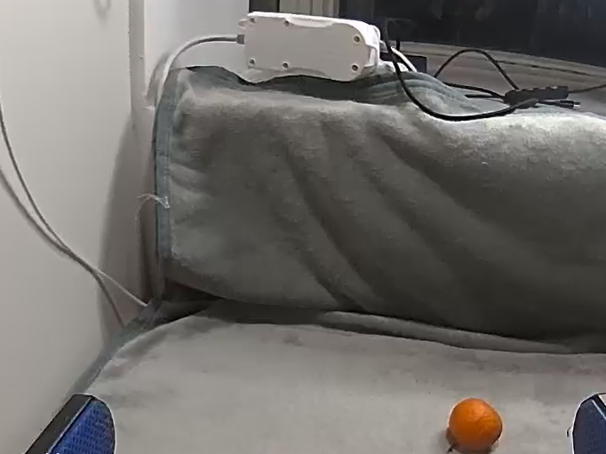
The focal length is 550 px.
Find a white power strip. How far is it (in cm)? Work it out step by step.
Pixel: (278, 43)
Endpoints: (306, 76), (311, 15)
Size in the image = √((311 - 306)² + (76 - 15)²) = 61 px
Actual size ≈ 5.3 cm
Distance = focal length · actual size / size in the image = 550 · 5.3 / 61 = 47.8 cm
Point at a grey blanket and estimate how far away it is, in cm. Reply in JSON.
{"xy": [303, 192], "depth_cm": 45.3}
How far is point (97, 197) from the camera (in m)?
0.411
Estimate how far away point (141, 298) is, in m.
0.504
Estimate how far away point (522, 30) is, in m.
1.114
